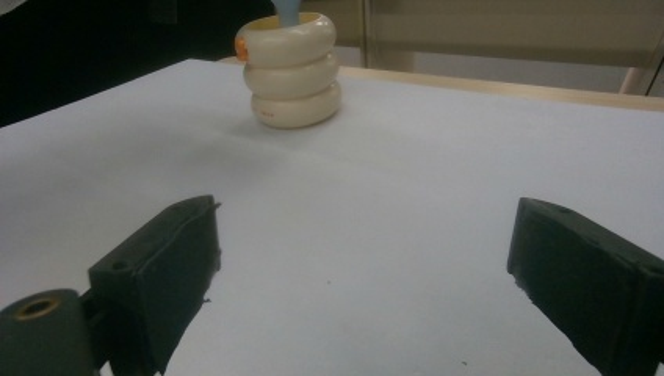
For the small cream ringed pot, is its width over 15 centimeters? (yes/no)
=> no
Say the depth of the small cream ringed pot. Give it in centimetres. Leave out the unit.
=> 32.6
